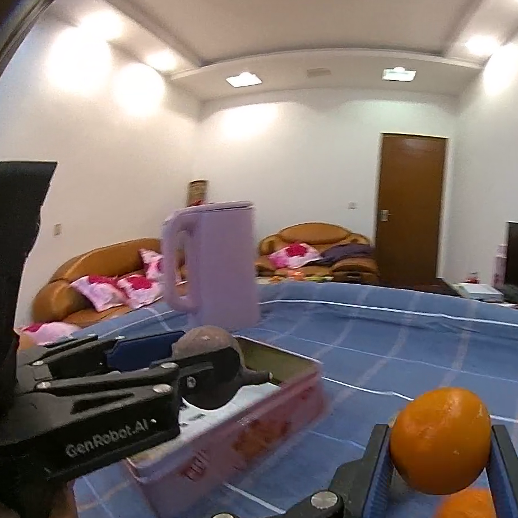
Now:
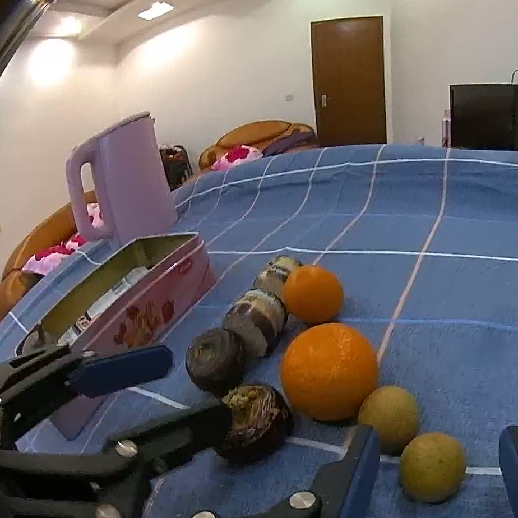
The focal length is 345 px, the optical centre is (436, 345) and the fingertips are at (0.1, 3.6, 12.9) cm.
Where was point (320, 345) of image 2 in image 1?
[476, 508]
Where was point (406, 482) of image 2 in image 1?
out of view
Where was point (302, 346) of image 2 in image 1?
[457, 508]
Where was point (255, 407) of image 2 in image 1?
out of view
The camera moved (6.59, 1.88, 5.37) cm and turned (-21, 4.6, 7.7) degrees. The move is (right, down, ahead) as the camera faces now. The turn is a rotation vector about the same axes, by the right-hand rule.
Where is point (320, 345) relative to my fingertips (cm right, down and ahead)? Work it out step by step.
In image 1: (476, 508)
Lens distortion: too large to triangulate
Depth ≈ 14.4 cm
Right of the camera ≈ -5.0 cm
Down from the camera ≈ 0.0 cm
Offset = (right, down, depth) - fingertips = (-5.0, 0.0, 14.4) - (0.1, 3.6, 12.9) = (-5.1, -3.6, 1.5) cm
Between the fingers? no
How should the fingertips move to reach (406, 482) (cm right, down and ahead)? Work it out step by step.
In image 1: out of view, so can't triangulate
Depth ≈ 12.1 cm
Right of the camera ≈ -1.1 cm
Down from the camera ≈ 5.1 cm
Offset = (right, down, depth) - fingertips = (-1.1, 5.1, 12.1) - (0.1, 3.6, 12.9) = (-1.2, 1.5, -0.8) cm
Between the fingers? maybe
